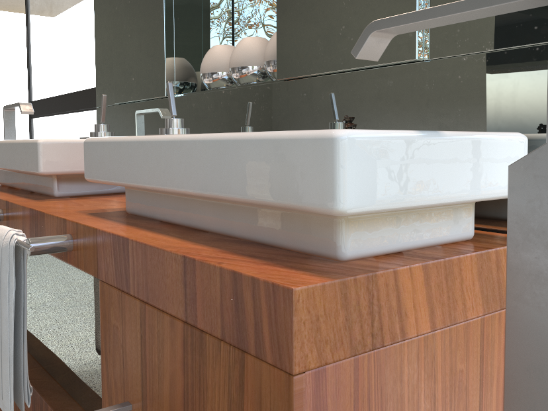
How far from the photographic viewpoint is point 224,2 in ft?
5.95

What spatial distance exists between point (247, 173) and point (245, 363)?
8.7 inches

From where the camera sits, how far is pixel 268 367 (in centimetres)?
59

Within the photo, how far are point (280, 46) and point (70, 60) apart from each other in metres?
3.65

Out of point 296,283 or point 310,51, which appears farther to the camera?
point 310,51

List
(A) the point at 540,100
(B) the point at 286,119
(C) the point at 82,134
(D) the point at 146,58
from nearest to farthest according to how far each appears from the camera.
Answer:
(A) the point at 540,100, (B) the point at 286,119, (D) the point at 146,58, (C) the point at 82,134

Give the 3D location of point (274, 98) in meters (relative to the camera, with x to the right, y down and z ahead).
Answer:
(0.00, -0.24, 1.33)

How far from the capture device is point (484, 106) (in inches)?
35.1

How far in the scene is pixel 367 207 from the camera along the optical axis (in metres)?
0.60

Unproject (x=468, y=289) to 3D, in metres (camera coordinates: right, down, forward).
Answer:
(0.24, 0.10, 0.71)

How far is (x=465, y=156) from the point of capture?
0.69 meters

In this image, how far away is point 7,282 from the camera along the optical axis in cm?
109

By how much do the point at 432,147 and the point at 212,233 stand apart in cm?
37

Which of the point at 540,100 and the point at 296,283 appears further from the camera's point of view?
the point at 540,100

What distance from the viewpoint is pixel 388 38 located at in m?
0.72

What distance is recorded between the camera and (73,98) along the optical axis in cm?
269

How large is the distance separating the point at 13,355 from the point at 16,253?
19cm

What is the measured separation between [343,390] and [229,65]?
1091mm

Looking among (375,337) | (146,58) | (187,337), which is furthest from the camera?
(146,58)

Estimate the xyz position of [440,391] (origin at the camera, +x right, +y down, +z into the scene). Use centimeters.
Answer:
(20, 22, 69)

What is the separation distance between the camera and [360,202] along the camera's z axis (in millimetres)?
596

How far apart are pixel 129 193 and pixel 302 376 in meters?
0.66

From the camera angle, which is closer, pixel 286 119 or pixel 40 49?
pixel 286 119
